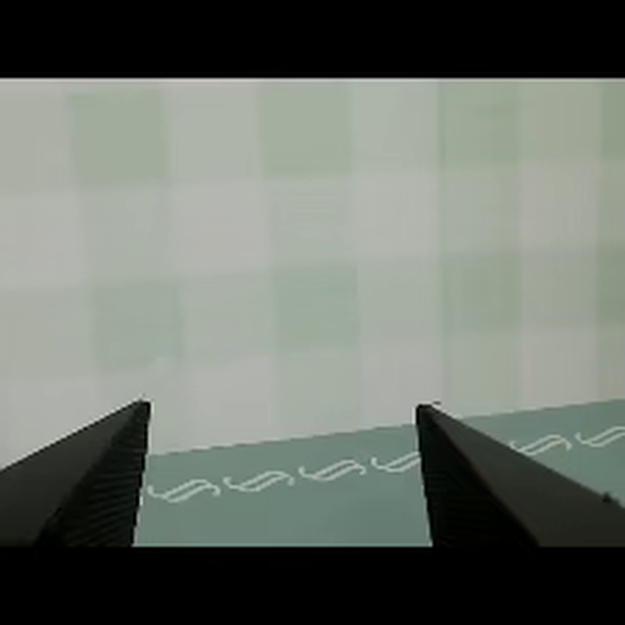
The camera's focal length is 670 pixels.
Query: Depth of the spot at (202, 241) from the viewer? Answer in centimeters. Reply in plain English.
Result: In this image, the depth of the spot at (202, 241) is roughly 29.1cm.
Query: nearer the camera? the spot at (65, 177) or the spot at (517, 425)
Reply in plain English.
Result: Comparing how far the spot at (65, 177) and the spot at (517, 425) are from the camera, the nearer is the spot at (65, 177).
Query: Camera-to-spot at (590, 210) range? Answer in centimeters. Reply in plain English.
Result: From the viewpoint of this photo, the spot at (590, 210) is 31.9cm away.
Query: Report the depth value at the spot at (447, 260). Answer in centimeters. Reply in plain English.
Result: By my estimate, the spot at (447, 260) is 31.1cm from the camera.
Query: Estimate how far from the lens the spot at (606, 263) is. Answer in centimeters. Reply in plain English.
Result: The spot at (606, 263) appears at a camera distance of 32.4cm.
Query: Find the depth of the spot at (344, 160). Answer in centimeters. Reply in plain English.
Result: The spot at (344, 160) appears at a camera distance of 29.5cm.
